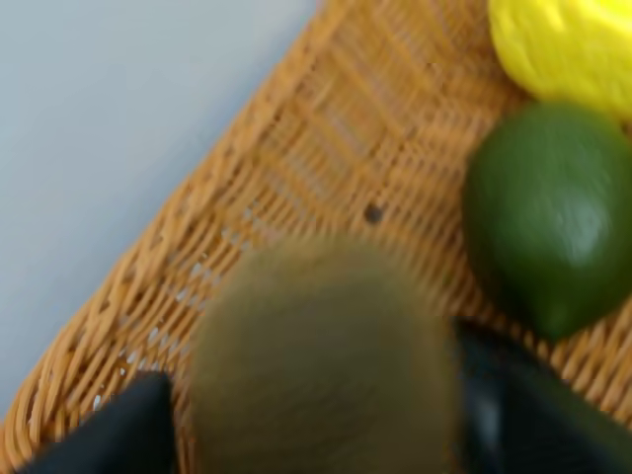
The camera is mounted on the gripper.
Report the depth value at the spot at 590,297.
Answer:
Close to 16.0 centimetres.
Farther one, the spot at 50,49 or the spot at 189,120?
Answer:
I think the spot at 189,120.
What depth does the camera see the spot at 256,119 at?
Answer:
Estimated at 20.1 centimetres.
